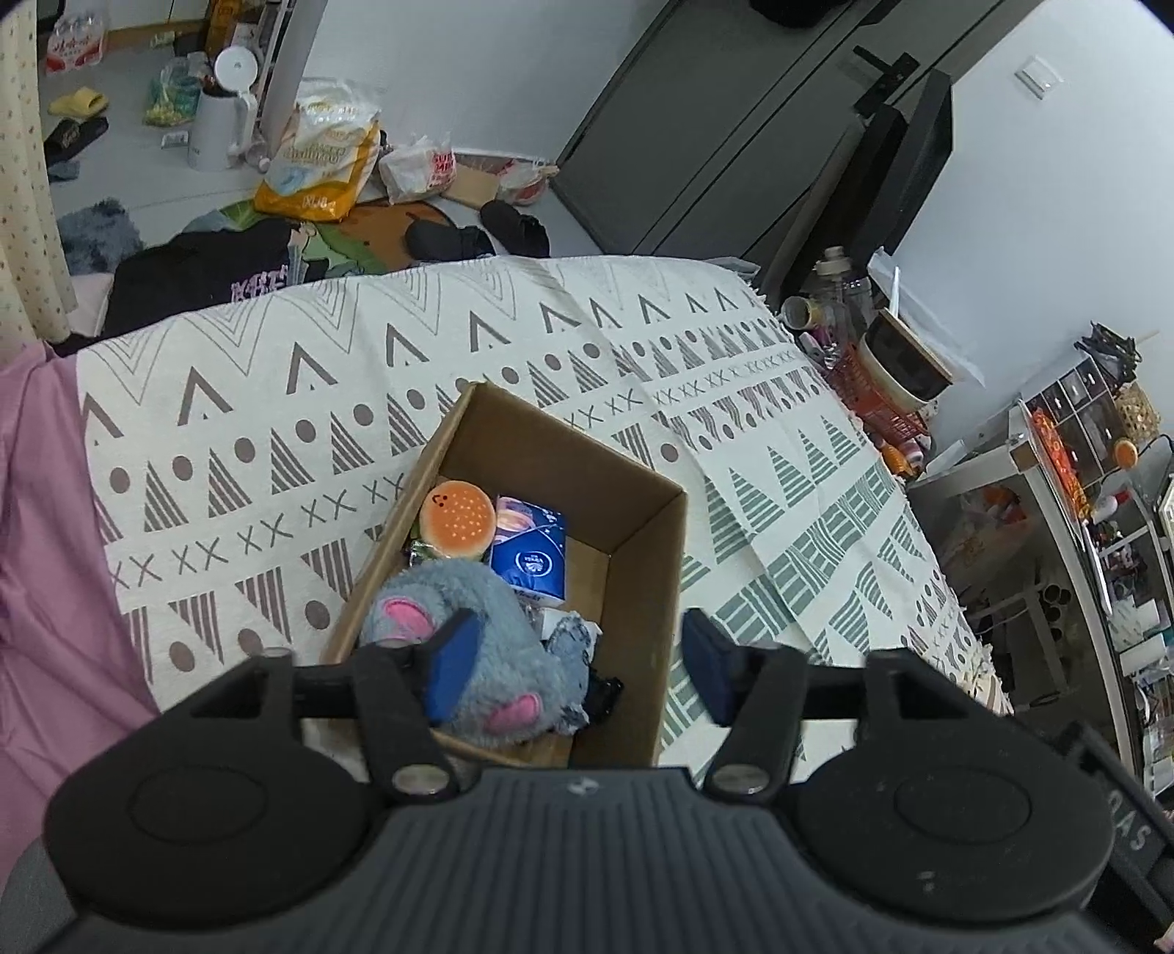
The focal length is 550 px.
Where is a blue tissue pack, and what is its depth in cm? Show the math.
Location: (529, 558)
Endpoints: (492, 543), (565, 554)
Apparent size = √((565 - 492)² + (554 - 543)²) = 74 px
Real size ≈ 4.9 cm
Distance = focal length × real size / apparent size = 550 × 4.9 / 74 = 36.4 cm
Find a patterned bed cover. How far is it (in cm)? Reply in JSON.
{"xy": [295, 409], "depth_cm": 33.9}
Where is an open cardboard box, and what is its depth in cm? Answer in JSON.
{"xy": [638, 528], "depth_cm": 37.9}
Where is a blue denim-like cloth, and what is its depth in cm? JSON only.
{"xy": [573, 638], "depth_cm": 27.2}
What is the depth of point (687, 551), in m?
0.455
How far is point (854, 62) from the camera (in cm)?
85.7
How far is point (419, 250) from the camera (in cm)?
108.6
